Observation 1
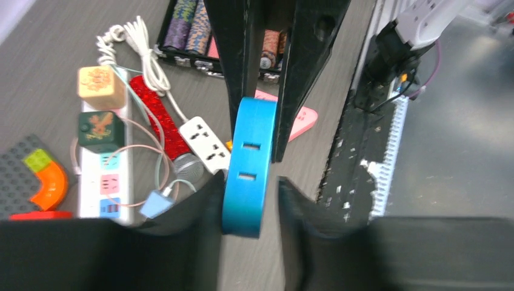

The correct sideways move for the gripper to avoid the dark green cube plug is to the right.
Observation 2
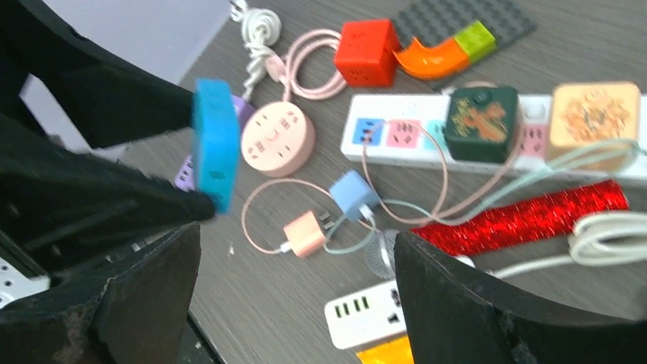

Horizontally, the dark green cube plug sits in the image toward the right.
